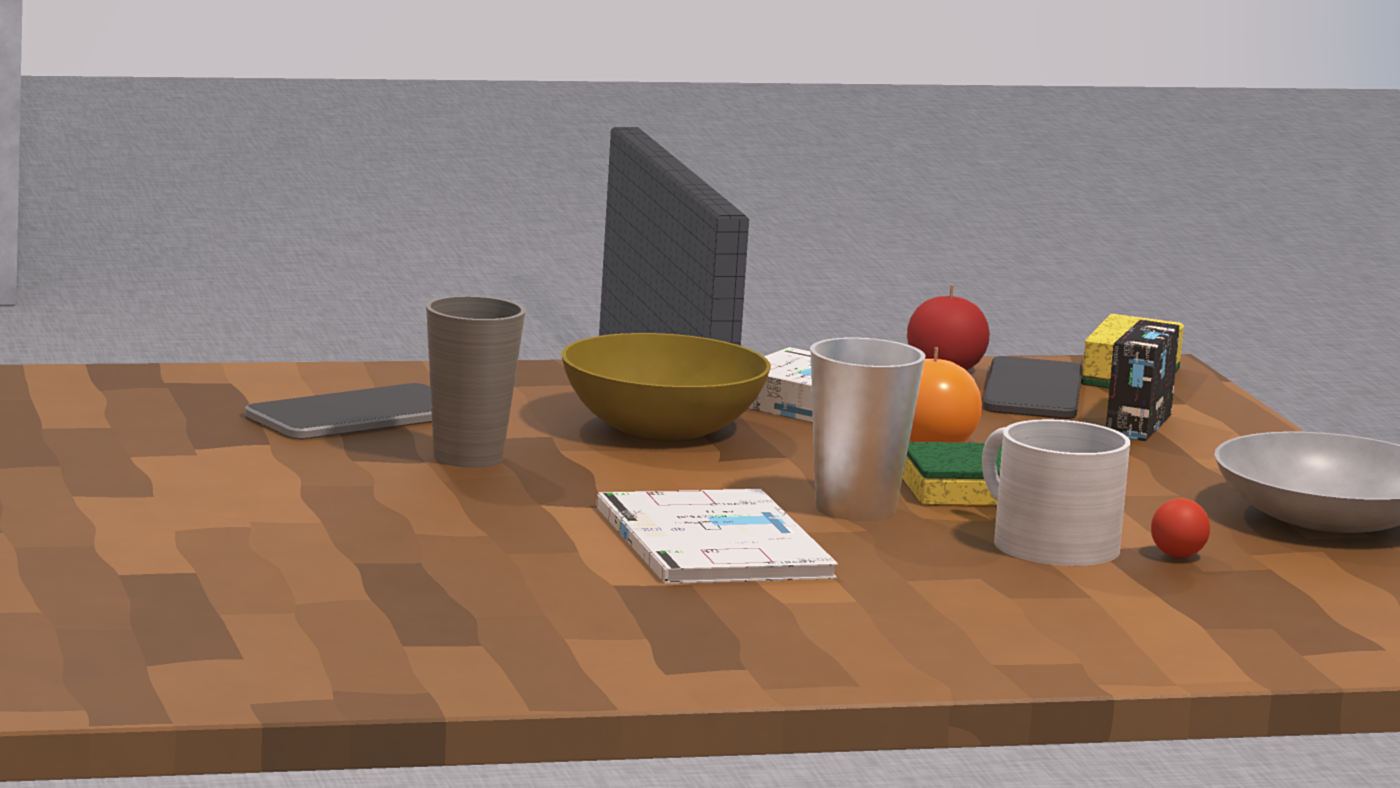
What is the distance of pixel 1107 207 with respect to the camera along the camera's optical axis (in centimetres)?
694.8

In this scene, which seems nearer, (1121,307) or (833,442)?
(833,442)

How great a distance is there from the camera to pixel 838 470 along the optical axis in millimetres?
2858

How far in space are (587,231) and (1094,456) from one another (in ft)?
12.437

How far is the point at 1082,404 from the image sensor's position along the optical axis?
3205 millimetres

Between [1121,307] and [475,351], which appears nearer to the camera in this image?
[475,351]

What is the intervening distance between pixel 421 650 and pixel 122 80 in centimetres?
504.6

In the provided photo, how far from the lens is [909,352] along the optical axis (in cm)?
288.6

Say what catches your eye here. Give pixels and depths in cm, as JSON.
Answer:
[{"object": "bowl", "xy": [1316, 479], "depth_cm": 300.1}]

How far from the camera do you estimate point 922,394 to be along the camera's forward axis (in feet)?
9.882

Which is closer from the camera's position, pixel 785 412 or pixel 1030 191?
pixel 785 412

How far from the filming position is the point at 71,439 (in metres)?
2.940

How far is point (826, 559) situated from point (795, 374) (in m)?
0.402

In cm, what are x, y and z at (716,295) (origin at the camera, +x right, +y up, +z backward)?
(2.0, 11.9, -509.2)

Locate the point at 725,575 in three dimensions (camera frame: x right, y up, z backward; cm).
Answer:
(1.6, -11.7, -271.6)

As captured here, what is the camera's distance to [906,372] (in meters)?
2.838

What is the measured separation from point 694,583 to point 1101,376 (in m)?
0.646

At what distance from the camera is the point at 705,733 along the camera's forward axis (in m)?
2.475
